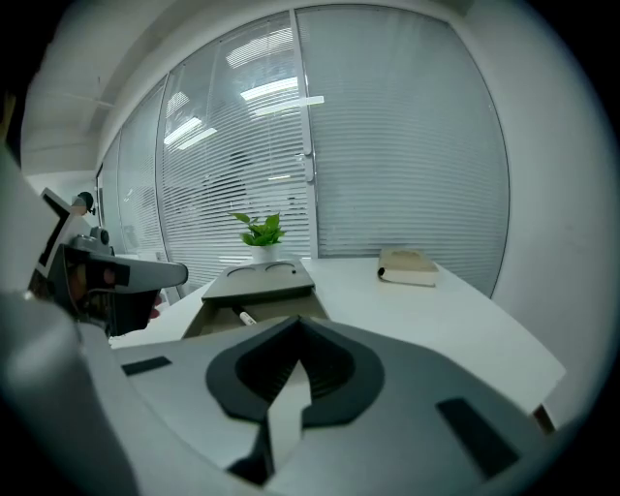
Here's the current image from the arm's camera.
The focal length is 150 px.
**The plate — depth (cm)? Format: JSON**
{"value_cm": null}

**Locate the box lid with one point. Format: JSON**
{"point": [260, 276]}

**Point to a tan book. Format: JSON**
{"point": [408, 266]}

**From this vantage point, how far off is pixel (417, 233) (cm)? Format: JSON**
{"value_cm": 52.8}

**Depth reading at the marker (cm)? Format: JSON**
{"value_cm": 24.4}

